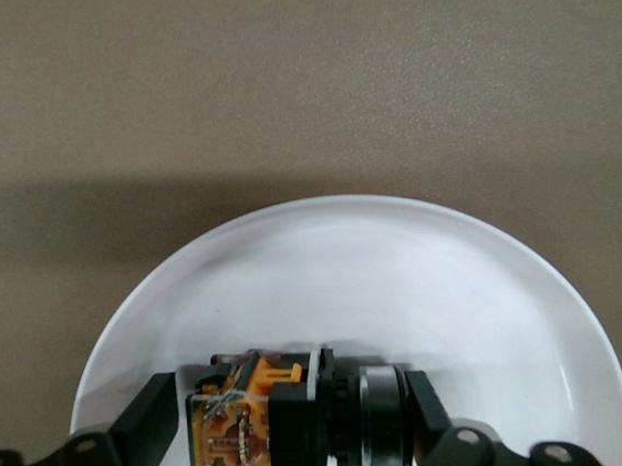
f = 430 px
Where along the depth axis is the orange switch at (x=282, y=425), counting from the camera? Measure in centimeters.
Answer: It's roughly 12.4 centimeters from the lens.
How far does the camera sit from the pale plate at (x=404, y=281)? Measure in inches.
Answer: I'd say 5.7 inches.
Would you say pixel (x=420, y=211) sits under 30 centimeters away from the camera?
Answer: Yes
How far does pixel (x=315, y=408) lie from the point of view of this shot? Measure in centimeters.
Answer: Roughly 12.4 centimeters from the viewpoint.
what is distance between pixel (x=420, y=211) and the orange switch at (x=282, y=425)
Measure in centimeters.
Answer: Close to 7.5 centimeters.
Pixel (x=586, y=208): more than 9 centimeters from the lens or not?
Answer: Yes
